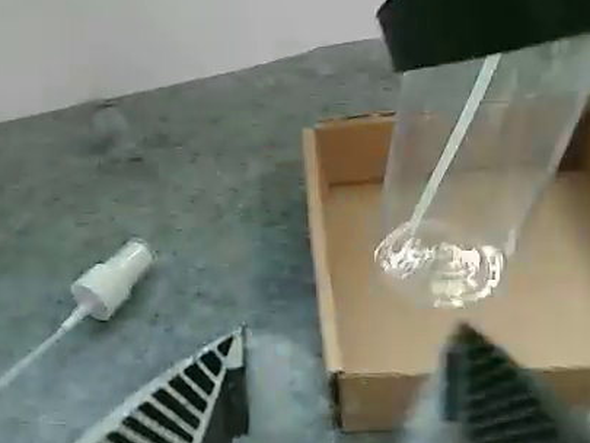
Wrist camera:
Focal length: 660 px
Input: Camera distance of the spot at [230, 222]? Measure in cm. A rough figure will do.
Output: I'd estimate 35 cm.
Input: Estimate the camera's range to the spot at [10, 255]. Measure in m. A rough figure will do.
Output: Around 0.35 m.
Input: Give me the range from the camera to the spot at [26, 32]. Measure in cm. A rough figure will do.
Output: That's 41 cm.
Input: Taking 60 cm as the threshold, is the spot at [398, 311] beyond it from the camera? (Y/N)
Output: N
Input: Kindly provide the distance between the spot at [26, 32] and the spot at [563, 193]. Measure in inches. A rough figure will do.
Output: roughly 13 in
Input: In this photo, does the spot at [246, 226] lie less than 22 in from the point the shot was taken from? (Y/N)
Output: Y
